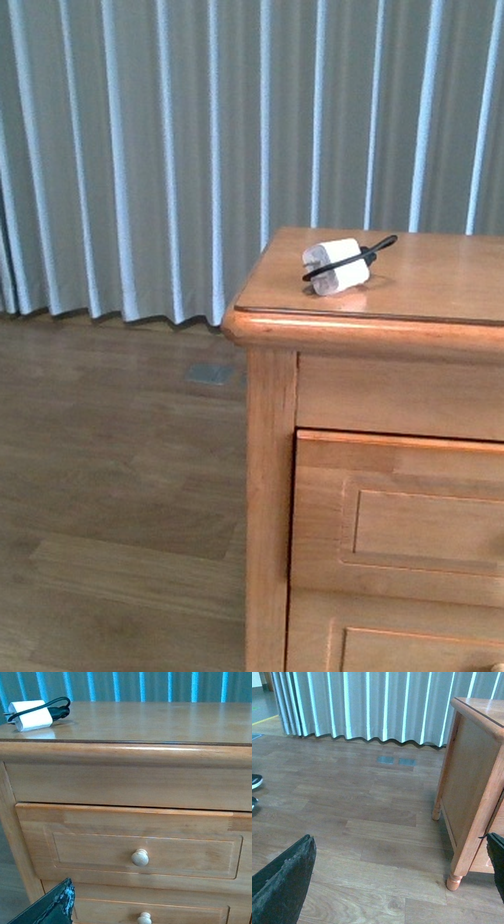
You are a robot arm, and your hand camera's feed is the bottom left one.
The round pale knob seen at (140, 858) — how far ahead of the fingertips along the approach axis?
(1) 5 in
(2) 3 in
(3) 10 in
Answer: 3
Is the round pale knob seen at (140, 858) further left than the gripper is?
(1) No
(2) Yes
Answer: 2
